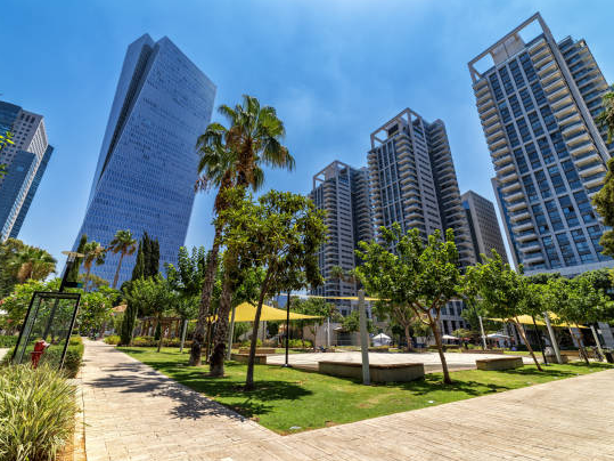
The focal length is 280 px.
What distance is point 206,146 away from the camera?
51.8 feet

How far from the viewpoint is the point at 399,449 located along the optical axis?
14.4 feet

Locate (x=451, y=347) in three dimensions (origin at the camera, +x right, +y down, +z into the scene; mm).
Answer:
(22527, 18301, 44132)

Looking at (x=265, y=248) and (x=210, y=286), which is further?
(x=210, y=286)

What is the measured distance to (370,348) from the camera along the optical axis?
42.9 m

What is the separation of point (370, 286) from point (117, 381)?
9913mm

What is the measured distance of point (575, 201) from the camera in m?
65.0

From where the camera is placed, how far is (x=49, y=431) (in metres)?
3.47

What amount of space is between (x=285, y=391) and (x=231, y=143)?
451 inches

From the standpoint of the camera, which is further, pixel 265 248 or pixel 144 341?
pixel 144 341

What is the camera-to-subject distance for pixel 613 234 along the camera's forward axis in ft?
70.9

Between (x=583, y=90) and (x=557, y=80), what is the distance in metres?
7.10

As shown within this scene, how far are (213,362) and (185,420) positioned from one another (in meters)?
5.97

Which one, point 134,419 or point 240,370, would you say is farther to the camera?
point 240,370

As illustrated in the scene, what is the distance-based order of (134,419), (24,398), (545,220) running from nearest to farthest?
1. (24,398)
2. (134,419)
3. (545,220)

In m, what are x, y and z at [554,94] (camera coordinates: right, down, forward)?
(63.59, -35.16, 73.64)

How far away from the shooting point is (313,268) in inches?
404

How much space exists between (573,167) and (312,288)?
86.4 m

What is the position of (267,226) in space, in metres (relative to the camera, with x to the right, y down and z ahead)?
(-1.37, -0.13, 9.24)

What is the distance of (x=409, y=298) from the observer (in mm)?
10930

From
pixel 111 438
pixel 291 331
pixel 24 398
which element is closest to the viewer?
pixel 24 398

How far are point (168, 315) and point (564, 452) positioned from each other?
32285mm

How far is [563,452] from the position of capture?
4.41 m
